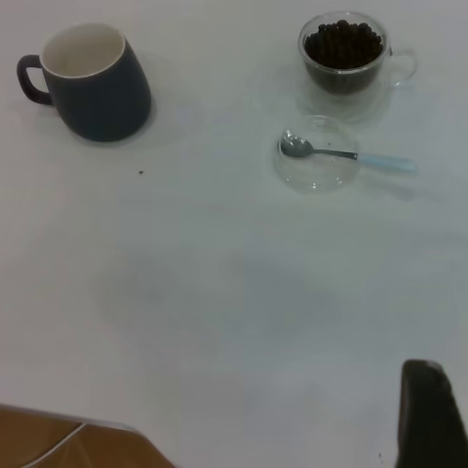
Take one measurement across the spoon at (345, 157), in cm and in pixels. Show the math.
Actual size ≈ 13.4 cm
Endpoints: (280, 141), (411, 173)
Size in the image = √((411 − 280)² + (173 − 141)²) = 135 px
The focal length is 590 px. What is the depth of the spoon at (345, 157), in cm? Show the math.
Distance from the camera = focal length × actual size ÷ size in the image = 590 × 13.4 ÷ 135 = 58.6 cm
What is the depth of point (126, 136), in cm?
60.4
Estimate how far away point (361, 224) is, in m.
0.55
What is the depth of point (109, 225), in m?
0.55
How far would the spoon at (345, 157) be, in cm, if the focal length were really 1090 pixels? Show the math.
Distance from the camera = focal length × actual size ÷ size in the image = 1090 × 13.4 ÷ 135 = 108.2 cm
